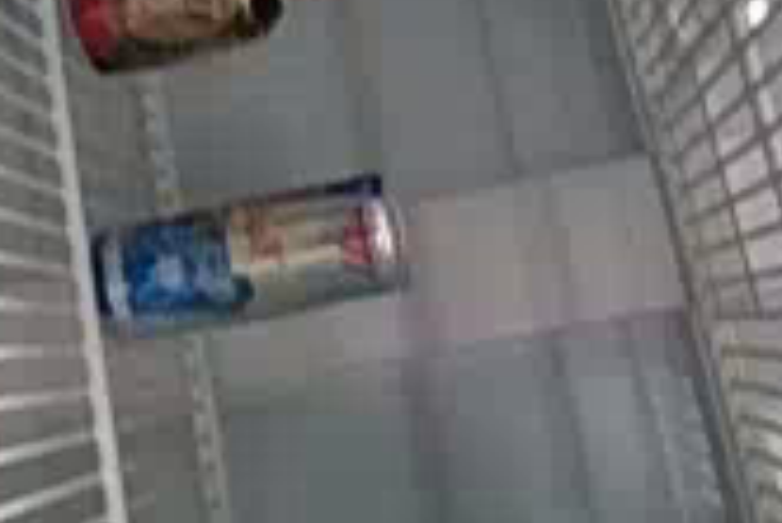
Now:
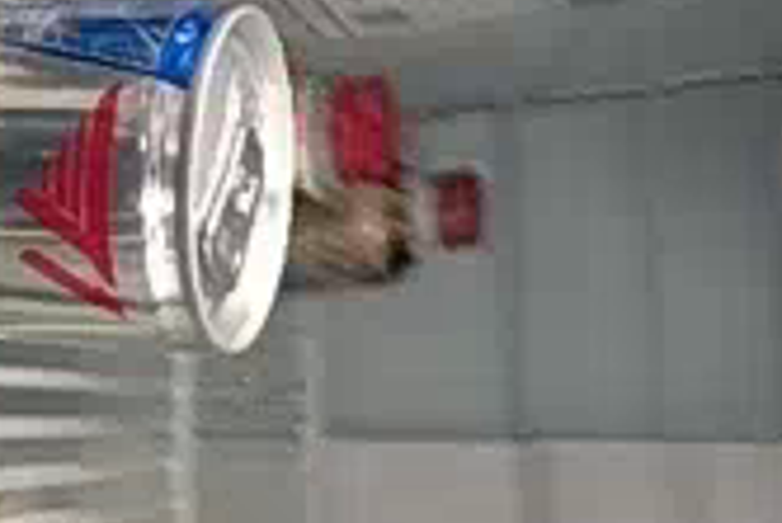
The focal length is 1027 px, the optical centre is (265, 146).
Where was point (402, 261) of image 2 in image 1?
[267, 1]
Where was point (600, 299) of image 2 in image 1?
[441, 66]
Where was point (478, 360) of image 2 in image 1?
[334, 145]
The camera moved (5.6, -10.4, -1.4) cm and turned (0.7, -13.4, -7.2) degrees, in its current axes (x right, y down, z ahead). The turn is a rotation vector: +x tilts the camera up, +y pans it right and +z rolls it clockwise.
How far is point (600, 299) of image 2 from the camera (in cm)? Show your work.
Same point in image 1: (441, 66)
Lens distortion: small
With the camera's turn undone = (441, 66) rotated by (-0.7, 13.4, 7.2) degrees = (711, 113)
Shift in y = 113 − 299 = -186 px
Pixels from centre = 113 − 146 = -33 px
Depth = (focal length × move down − pixels from centre × move ahead) / shift = (1027 × (-10.4) − (-33) × (-1.4)) / (-186) = (-10680.8 − 46.2) / (-186) = -10727 / (-186) = 57.7 cm
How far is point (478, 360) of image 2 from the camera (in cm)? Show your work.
Same point in image 1: (334, 145)
Lens distortion: small
With the camera's turn undone = (334, 145) rotated by (-0.7, 13.4, 7.2) degrees = (582, 182)
Shift in y = 182 − 360 = -178 px
Pixels from centre = 182 − 146 = 36 px
Depth = (focal length × move down − pixels from centre × move ahead) / shift = (1027 × (-10.4) − 36 × (-1.4)) / (-178) = (-10680.8 − (-50.4)) / (-178) = -10630.4 / (-178) = 59.7 cm
